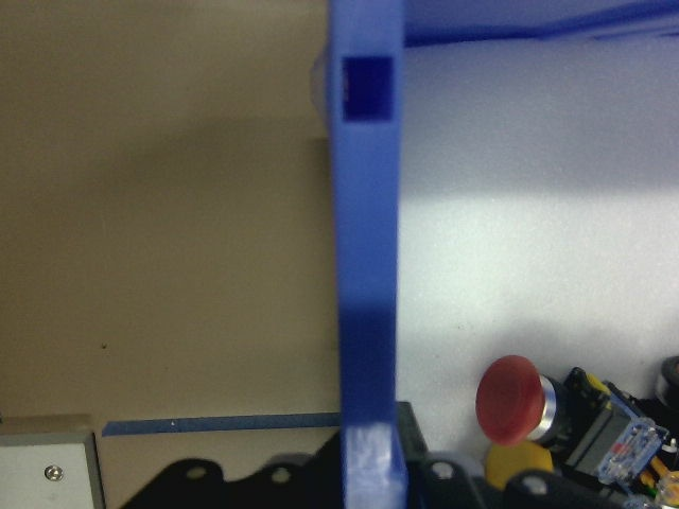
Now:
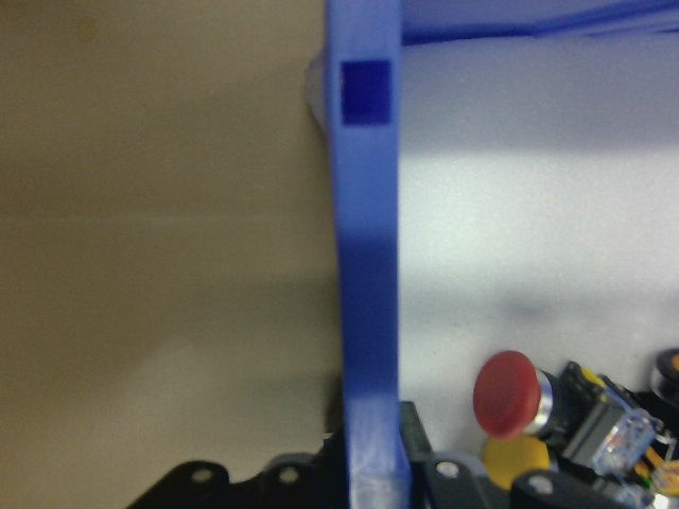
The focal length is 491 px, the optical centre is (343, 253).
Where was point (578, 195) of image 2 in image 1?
out of view
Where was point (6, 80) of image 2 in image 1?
out of view
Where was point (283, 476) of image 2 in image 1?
on the gripper
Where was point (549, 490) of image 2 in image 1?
on the gripper
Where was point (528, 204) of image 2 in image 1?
out of view
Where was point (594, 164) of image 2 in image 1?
out of view
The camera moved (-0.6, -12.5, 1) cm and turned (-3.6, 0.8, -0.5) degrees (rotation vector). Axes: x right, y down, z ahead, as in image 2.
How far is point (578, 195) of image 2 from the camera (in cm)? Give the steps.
Same point in image 1: out of view, so can't triangulate
Depth ≈ 23.3 cm
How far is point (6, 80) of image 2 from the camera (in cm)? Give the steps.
Same point in image 1: out of view, so can't triangulate
Depth ≈ 20.2 cm
